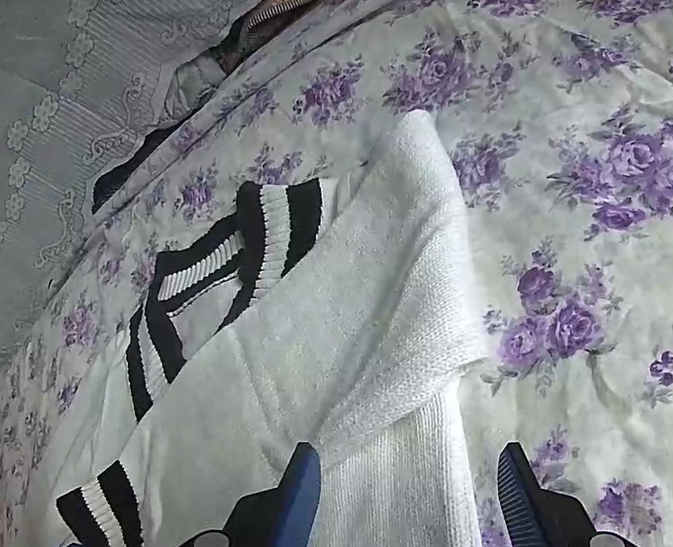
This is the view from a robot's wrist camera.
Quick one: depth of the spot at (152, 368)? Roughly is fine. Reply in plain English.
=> About 35 cm.
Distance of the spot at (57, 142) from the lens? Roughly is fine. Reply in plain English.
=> It's 58 cm away.
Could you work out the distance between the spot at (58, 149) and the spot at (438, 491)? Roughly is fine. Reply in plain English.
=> 68 cm or so.
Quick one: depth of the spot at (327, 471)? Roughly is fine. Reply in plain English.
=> The depth is 19 cm.
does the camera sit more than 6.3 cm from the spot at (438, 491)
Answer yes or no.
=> Yes
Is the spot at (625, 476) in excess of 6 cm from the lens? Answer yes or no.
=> Yes
